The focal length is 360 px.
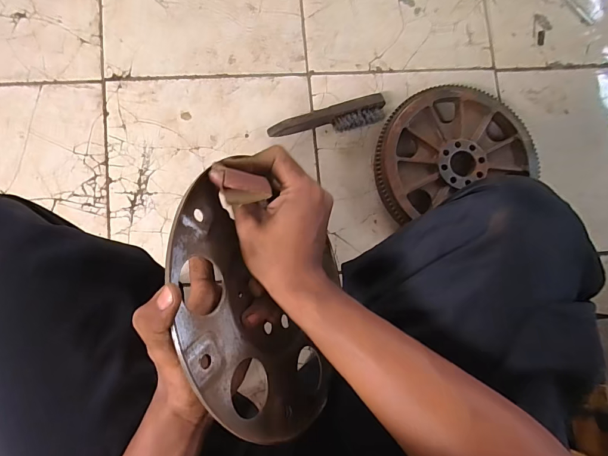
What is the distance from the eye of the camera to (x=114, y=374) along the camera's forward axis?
0.891 feet

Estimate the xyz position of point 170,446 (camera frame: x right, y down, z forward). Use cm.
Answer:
(-10.3, 16.7, 27.0)

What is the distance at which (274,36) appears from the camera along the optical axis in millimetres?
740

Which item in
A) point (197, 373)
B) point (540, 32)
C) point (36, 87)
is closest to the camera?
point (197, 373)

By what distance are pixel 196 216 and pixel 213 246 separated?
3.1 cm

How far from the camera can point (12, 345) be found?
233 mm

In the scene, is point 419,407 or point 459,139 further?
point 459,139

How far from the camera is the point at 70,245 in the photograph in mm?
253

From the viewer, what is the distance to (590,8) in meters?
0.849

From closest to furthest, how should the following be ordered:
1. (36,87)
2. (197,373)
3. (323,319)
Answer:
(197,373), (323,319), (36,87)

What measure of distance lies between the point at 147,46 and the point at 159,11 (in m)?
0.076

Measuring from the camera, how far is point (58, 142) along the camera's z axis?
0.645m

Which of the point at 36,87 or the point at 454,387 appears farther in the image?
the point at 36,87

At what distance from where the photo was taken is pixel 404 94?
0.776 metres

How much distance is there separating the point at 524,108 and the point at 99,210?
89.0cm

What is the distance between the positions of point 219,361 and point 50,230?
16.0 centimetres

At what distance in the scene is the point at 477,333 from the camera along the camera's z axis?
310 millimetres

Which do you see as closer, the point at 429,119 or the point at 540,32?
the point at 429,119

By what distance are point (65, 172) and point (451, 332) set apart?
0.686 metres

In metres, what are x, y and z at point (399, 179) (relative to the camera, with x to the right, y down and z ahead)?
(0.178, -0.092, 0.715)

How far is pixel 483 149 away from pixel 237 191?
62.7 centimetres

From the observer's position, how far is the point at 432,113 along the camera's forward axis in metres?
0.740

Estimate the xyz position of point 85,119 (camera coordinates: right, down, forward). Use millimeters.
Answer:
(-419, -208, 660)
